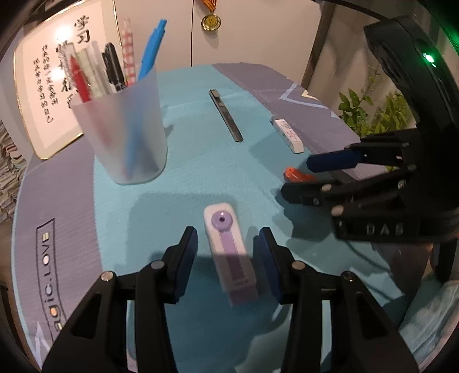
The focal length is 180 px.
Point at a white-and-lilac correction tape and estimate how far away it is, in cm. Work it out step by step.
Pixel: (227, 252)
Opposite edges: (212, 257), (245, 248)
Apparent size = √((245 − 212)² + (257 − 248)²) = 34 px
Real size ≈ 2.3 cm
Distance = focal length × real size ÷ apparent size = 180 × 2.3 ÷ 34 = 12.2 cm
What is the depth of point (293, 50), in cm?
54.9
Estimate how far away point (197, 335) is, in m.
0.09
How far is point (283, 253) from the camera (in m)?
0.09
